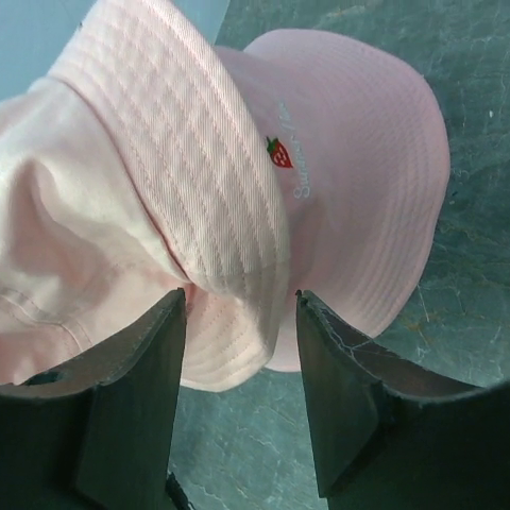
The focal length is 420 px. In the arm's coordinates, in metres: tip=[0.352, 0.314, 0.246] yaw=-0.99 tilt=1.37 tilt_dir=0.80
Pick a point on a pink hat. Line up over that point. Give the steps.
Pink hat: at (168, 162)
Going straight down, the gripper lands at: (466, 362)
Offset right in the picture ≈ -0.003 m
Offset up in the picture ≈ 0.046 m
Picture right, in the arm's axes = (cos(yaw), sin(yaw)) = (cos(-0.99), sin(-0.99)) = (0.549, -0.836)
Picture up, in the arm's axes = (-sin(yaw), cos(yaw)) = (0.836, 0.549)
Move = offset right × picture right + offset up × picture up = -0.003 × (0.549, -0.836) + 0.046 × (0.836, 0.549) = (0.037, 0.028) m
Goal = tip + move = (0.352, 0.314) + (0.037, 0.028) = (0.389, 0.342) m
Length of the move = √(0.037² + 0.028²) = 0.046 m
Lined up before moving (within 0.02 m)? 0.046 ≥ 0.02, so no
